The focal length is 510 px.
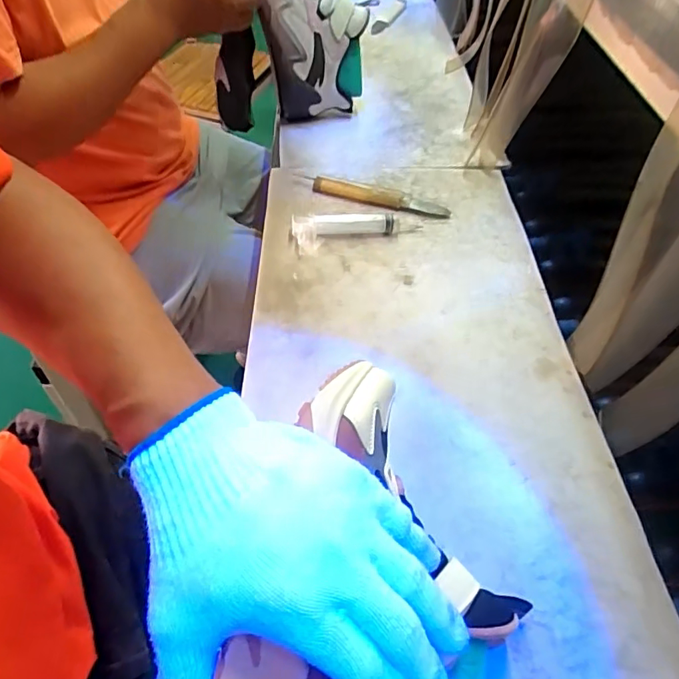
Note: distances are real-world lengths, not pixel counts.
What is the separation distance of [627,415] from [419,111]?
1.903 ft

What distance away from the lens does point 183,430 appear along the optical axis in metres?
0.25

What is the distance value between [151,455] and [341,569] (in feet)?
0.35

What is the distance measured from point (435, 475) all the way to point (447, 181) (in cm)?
41.8

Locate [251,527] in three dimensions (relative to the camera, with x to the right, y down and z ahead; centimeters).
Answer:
(-4.0, 8.6, 23.0)

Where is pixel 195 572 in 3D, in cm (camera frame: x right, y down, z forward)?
(-6.6, 10.6, 22.8)

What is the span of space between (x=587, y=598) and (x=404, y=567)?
17.2 centimetres

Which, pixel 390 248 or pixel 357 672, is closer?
pixel 357 672

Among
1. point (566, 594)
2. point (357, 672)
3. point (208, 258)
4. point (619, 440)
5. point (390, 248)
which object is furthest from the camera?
point (208, 258)

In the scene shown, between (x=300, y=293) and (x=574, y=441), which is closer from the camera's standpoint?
(x=574, y=441)

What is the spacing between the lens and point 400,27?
1.04 m

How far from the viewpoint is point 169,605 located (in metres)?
0.23

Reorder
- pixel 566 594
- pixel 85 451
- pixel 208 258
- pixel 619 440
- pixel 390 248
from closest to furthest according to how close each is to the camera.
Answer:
pixel 566 594
pixel 619 440
pixel 85 451
pixel 390 248
pixel 208 258

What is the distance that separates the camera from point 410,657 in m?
0.24

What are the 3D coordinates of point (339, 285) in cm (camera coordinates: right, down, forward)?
(0.0, -5.6, 54.3)

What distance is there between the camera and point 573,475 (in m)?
0.40

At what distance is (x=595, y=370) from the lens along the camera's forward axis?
0.46 meters

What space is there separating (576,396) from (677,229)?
0.508ft

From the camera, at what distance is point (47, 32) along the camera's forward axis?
0.56 m

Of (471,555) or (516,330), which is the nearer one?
(471,555)

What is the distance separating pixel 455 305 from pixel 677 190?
0.21 m

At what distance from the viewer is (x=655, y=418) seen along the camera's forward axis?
0.38 m

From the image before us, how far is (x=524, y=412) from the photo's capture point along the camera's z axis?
43.7 cm
